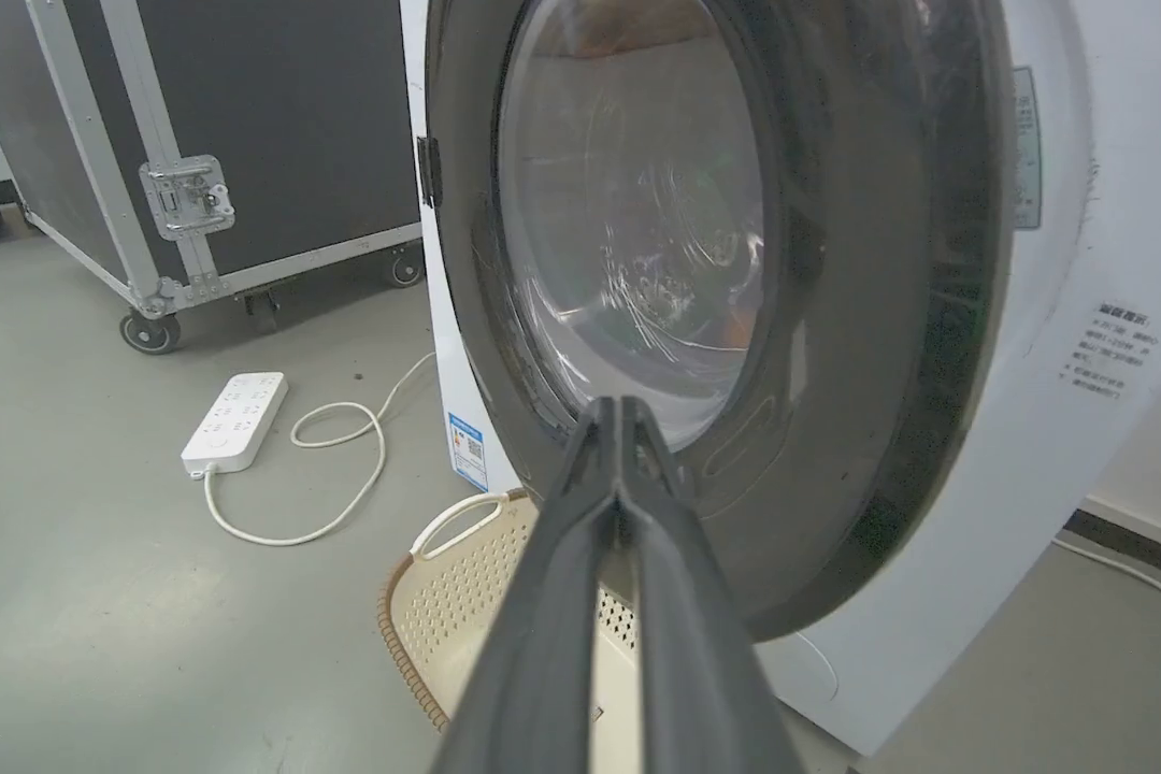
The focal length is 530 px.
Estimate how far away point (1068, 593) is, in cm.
69.7
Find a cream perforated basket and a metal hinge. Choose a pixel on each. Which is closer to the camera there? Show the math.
Cream perforated basket: at (448, 582), depth: about 56.2 cm
Metal hinge: at (185, 184), depth: about 87.3 cm
Comparison: 56.2 < 87.3
Closer to the camera: cream perforated basket
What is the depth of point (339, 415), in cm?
93.4
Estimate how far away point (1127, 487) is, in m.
0.721
